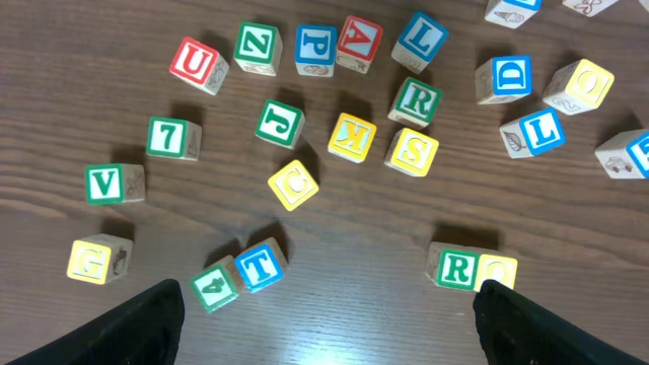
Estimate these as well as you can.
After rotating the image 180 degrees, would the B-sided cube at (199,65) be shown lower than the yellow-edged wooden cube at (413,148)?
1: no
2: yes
2
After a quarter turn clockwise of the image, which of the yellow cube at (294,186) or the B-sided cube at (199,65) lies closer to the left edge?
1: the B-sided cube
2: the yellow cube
2
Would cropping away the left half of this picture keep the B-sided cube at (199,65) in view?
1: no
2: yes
1
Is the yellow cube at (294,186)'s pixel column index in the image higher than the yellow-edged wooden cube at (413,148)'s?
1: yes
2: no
2
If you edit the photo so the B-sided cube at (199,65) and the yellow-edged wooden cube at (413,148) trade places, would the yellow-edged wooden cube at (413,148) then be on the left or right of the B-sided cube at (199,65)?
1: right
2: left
2
